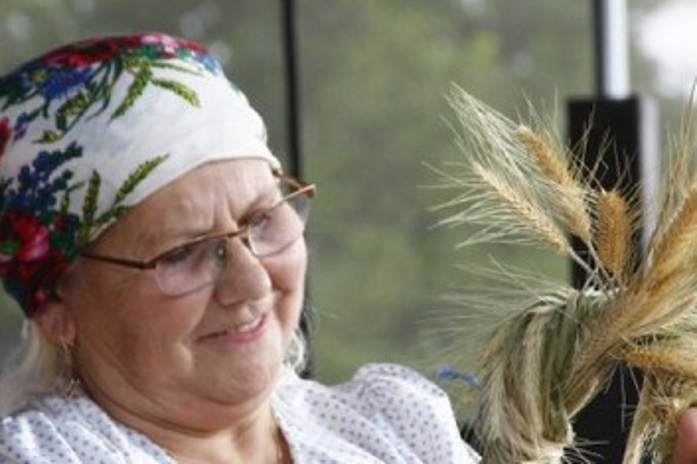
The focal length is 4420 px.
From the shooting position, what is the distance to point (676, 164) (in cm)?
367

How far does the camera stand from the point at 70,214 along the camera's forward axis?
4067mm

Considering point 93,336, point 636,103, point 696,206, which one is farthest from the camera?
point 636,103

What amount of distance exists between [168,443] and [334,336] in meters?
10.7

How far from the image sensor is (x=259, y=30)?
14.9 m

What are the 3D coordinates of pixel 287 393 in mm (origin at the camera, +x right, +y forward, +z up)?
(-63, 4544, -167)

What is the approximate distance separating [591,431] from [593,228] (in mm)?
615

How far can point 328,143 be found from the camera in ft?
47.7

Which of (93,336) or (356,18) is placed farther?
(356,18)

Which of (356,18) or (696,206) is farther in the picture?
(356,18)

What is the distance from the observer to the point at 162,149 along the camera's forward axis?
401 cm

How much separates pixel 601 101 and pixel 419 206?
841 cm

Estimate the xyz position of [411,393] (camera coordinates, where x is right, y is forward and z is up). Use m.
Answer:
(0.07, 4.63, -0.17)

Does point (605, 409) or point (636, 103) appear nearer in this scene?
point (605, 409)

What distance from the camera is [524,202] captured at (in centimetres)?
378

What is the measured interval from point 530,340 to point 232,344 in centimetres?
36

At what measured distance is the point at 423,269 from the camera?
47.2 feet

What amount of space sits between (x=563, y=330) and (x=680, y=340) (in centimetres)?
16

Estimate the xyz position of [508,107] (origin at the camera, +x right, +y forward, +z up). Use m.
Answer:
(0.54, 15.01, 0.42)

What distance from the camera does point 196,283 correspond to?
407 centimetres

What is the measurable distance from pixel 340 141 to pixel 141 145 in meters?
10.5

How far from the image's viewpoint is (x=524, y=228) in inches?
152

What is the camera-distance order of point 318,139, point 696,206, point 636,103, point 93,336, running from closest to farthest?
point 696,206
point 93,336
point 636,103
point 318,139
